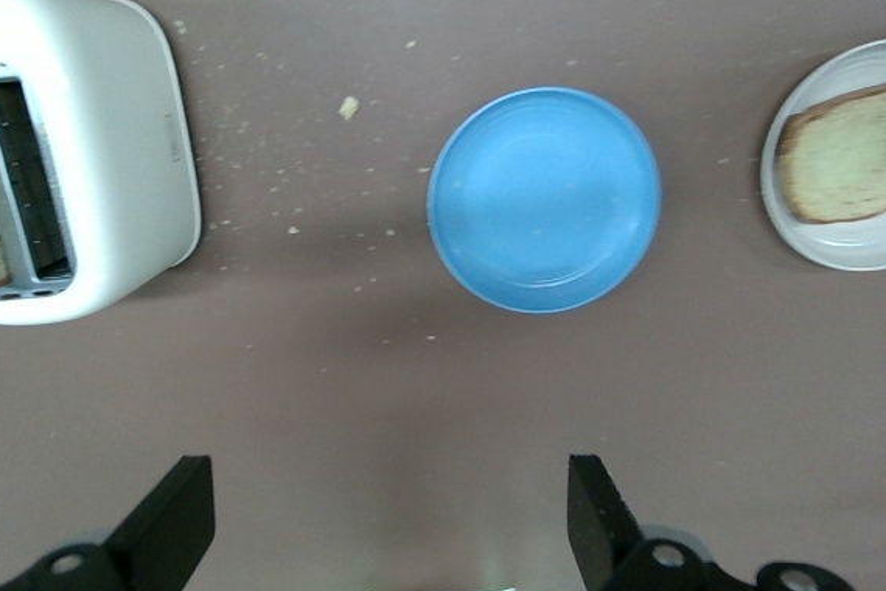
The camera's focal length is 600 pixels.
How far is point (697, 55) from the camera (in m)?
0.508
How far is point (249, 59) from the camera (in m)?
0.510
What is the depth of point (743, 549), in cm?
63.9
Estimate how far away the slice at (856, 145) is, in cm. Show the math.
True size: about 11.2 cm
Edges: (841, 95), (878, 214)
Size in the image = sqrt((878 - 841)^2 + (214 - 95)^2) = 125 px
Depth = focal length * true size / size in the image = 600 * 11.2 / 125 = 53.8 cm
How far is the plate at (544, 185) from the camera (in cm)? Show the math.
True size: about 20.0 cm
Edges: (428, 199), (659, 199)
Size in the image = 659 - 428 = 231 px
Depth = focal length * true size / size in the image = 600 * 20.0 / 231 = 51.9 cm
